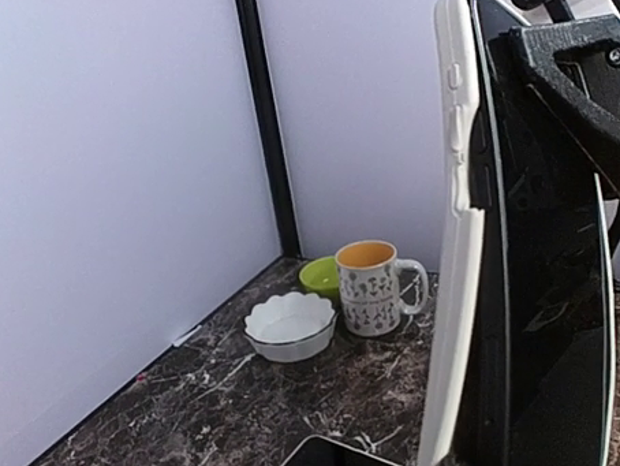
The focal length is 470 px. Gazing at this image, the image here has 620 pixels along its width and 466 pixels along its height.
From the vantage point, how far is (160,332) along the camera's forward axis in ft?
2.42

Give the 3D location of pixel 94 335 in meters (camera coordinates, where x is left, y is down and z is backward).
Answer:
(0.316, 0.150, -0.629)

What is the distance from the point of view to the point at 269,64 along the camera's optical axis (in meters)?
0.90

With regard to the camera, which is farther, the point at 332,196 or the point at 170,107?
the point at 332,196

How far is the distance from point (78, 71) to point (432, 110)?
0.57 m

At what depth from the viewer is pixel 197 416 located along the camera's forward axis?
56.7 cm

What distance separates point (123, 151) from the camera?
2.169 ft

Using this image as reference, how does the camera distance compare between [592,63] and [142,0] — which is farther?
[142,0]

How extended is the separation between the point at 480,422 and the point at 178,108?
750 millimetres

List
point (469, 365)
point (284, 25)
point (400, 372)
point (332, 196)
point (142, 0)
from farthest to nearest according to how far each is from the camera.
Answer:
point (332, 196)
point (284, 25)
point (142, 0)
point (400, 372)
point (469, 365)

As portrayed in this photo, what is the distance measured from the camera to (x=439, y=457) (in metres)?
0.09

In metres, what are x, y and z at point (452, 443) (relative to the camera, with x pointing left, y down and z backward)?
(-0.031, 0.045, -0.090)

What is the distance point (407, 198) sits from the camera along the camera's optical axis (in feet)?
2.84

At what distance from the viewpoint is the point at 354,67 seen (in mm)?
812

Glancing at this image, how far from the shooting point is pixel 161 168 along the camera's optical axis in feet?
2.40

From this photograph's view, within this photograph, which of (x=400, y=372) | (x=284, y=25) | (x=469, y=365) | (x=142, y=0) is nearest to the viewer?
(x=469, y=365)

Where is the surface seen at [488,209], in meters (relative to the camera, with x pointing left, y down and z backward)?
(-0.039, -0.005, -0.099)

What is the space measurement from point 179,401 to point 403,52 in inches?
25.77

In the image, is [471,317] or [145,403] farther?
[145,403]

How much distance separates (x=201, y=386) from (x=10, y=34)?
1.783ft

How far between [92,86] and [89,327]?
0.35 meters

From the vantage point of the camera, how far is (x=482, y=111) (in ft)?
0.34

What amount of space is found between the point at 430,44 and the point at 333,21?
18.6 centimetres
